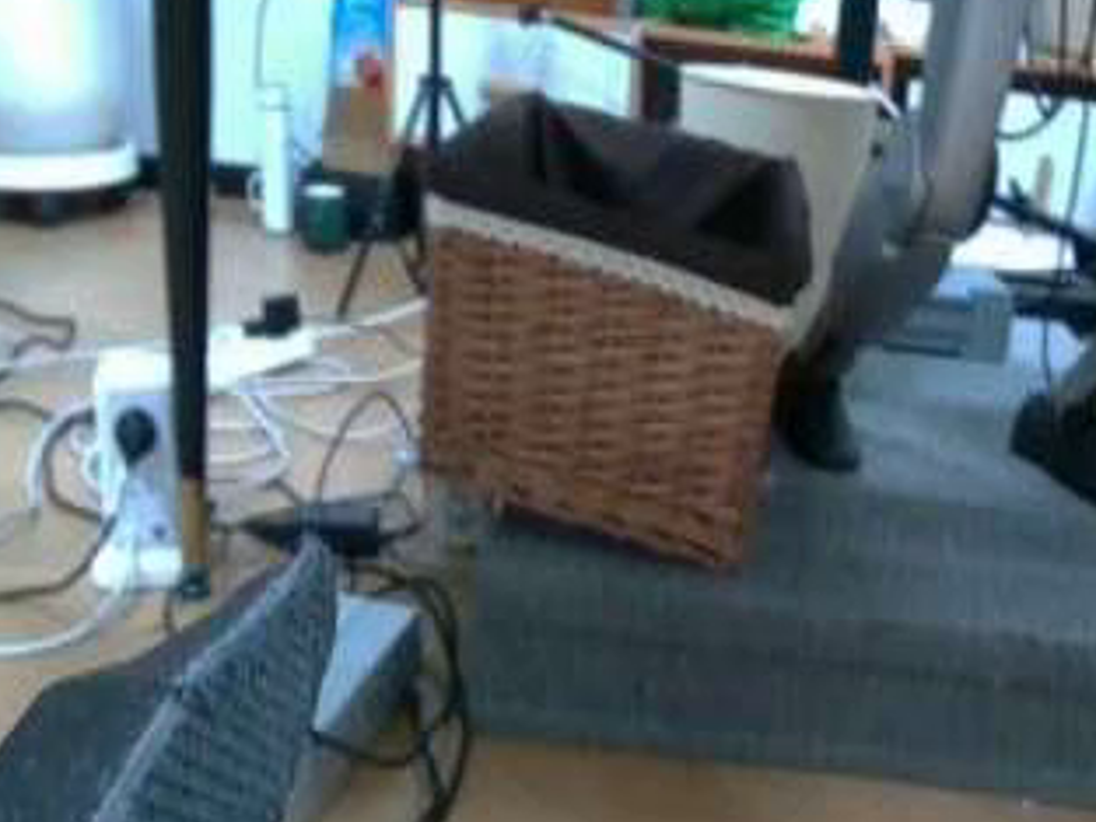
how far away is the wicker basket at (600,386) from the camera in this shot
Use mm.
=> 935 millimeters
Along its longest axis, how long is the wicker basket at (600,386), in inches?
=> 11.2 inches
